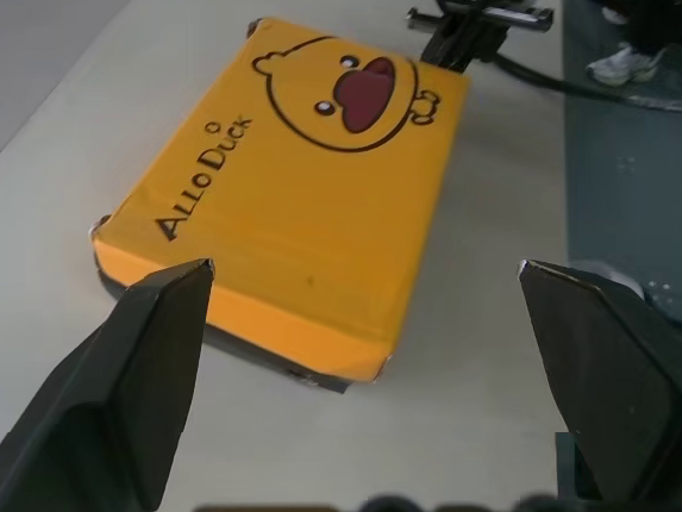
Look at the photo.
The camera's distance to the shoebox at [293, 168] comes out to 21.8 centimetres.
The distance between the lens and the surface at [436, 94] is 25.9 centimetres.
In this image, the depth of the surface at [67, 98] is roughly 28.7 centimetres.
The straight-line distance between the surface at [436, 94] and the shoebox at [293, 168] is 9.8 centimetres.
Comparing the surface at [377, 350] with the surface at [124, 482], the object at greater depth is the surface at [377, 350].
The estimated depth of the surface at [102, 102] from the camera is 29.1 centimetres.
